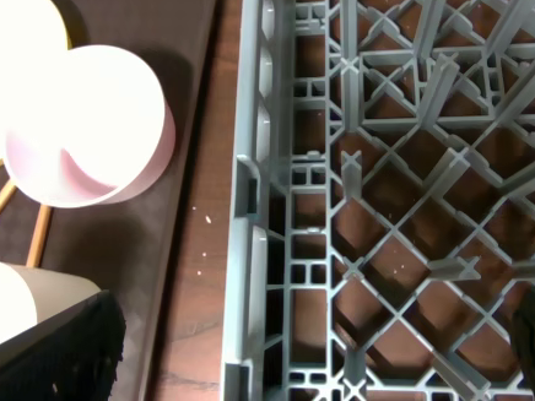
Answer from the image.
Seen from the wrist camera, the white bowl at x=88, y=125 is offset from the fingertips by 7.0in left.
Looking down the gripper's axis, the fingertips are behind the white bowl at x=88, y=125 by 9.0in.
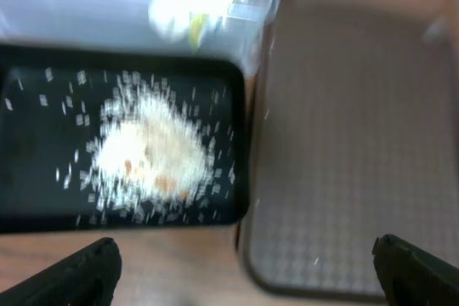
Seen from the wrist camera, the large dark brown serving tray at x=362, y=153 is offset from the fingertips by 5.9in right.
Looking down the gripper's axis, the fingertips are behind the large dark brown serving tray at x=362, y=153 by 9.6in.
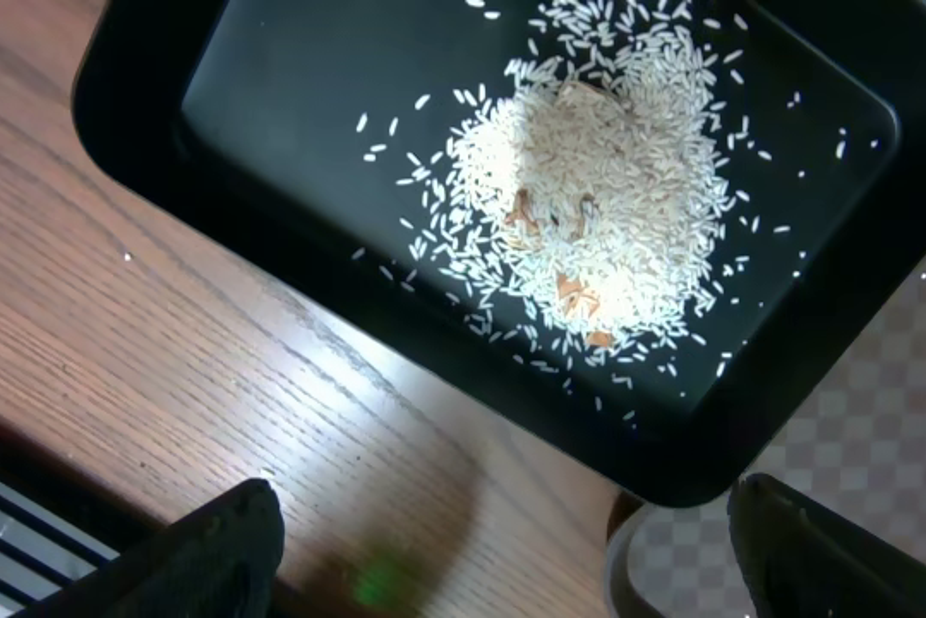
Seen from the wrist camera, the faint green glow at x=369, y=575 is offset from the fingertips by 2.5in left.
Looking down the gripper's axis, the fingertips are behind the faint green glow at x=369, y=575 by 4.6in.
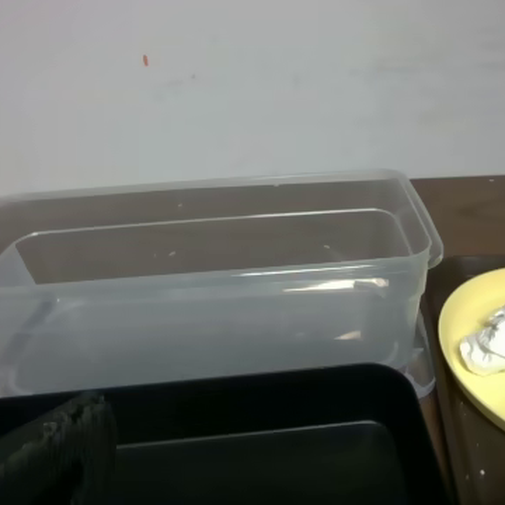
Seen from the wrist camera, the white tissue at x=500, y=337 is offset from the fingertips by 4.8in right.
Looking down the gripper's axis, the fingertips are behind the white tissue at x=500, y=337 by 7.1in.
